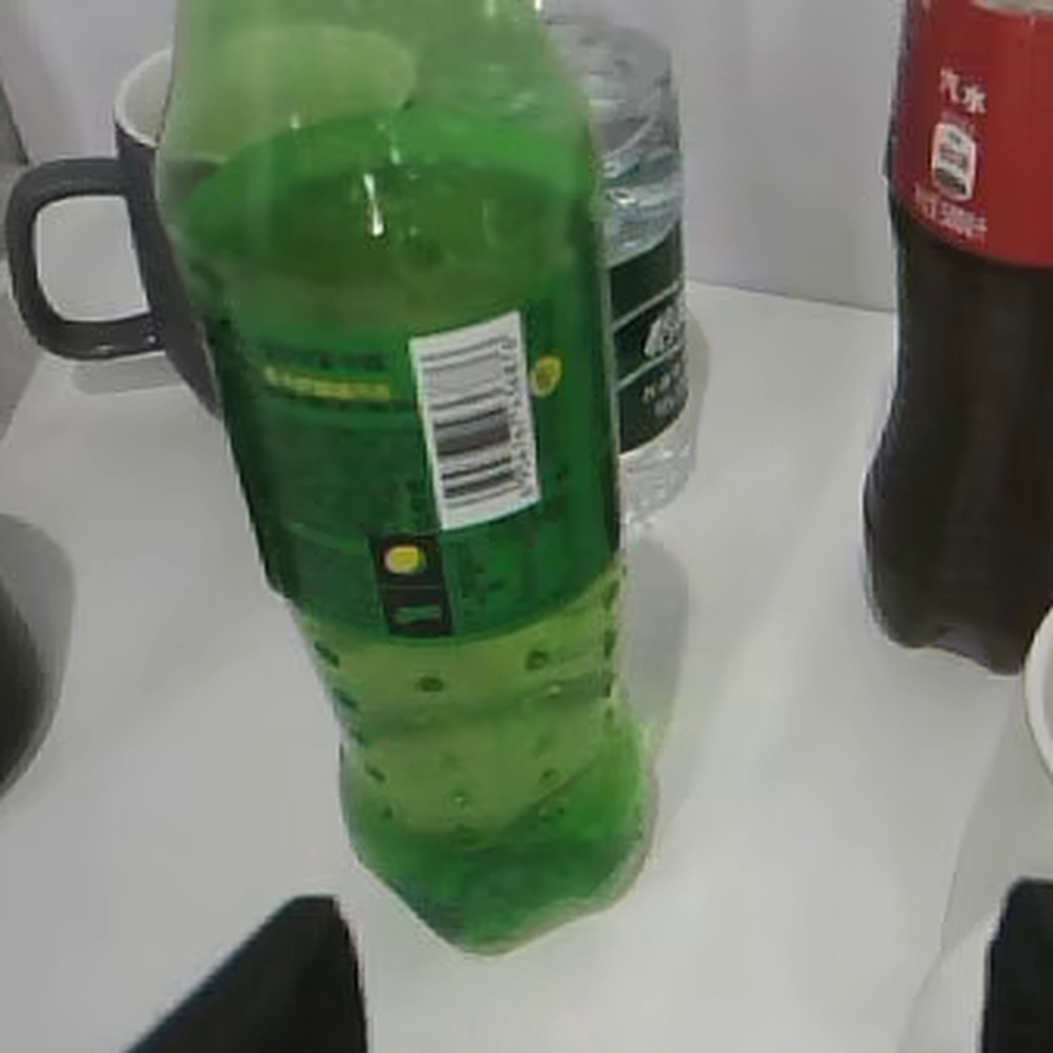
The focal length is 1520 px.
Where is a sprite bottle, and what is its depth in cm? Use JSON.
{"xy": [381, 169], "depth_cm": 19.1}
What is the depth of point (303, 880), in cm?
31.0
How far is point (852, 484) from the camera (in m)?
0.403
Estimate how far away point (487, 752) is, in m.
0.265
